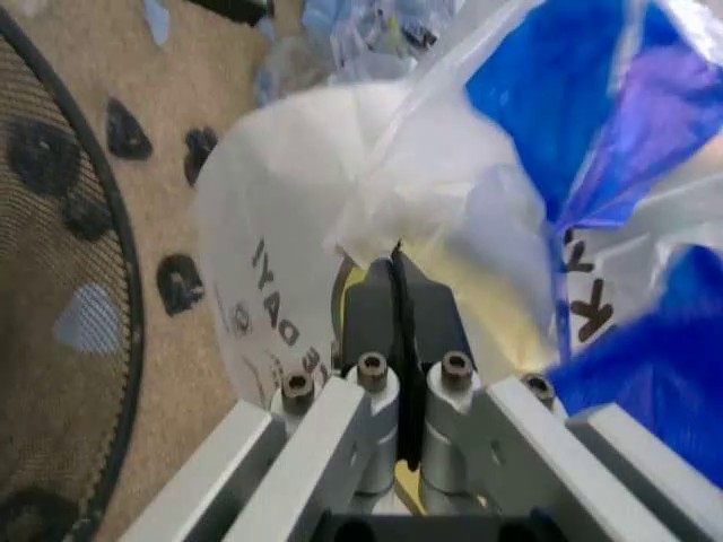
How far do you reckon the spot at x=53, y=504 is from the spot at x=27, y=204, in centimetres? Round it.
21
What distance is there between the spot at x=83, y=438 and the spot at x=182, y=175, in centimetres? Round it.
26
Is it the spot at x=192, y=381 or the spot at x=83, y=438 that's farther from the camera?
spot at x=192, y=381
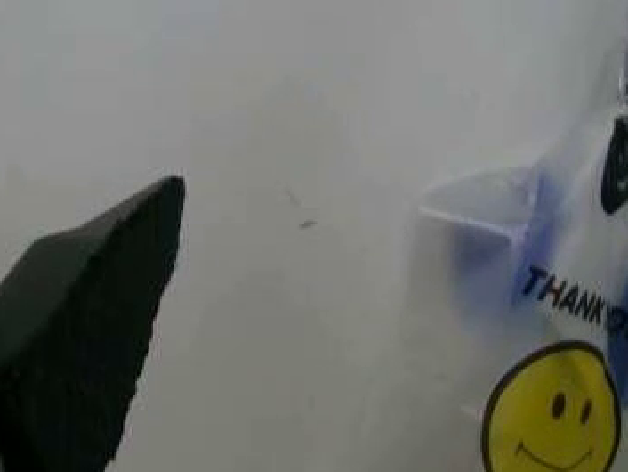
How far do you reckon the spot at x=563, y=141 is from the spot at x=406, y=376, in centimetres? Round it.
19
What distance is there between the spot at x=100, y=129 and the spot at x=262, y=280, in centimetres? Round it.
15
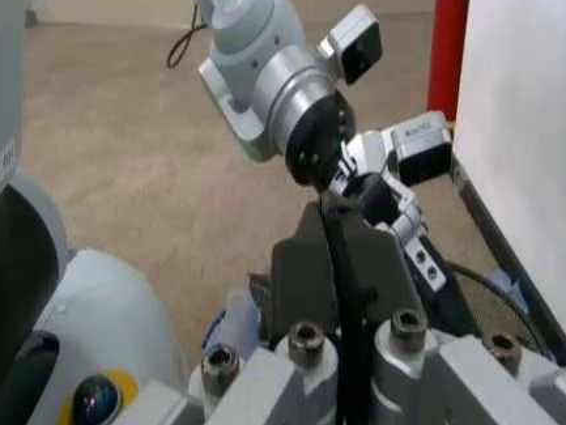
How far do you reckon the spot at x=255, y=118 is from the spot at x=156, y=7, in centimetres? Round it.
236
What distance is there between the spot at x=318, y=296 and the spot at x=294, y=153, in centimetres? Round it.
26
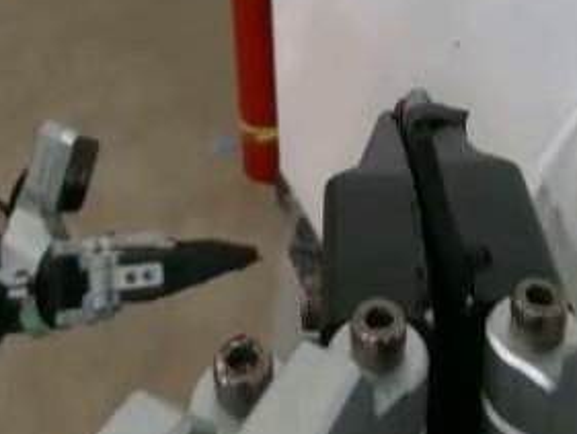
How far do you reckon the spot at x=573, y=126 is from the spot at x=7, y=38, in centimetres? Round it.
178
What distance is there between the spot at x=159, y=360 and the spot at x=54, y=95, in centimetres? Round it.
81
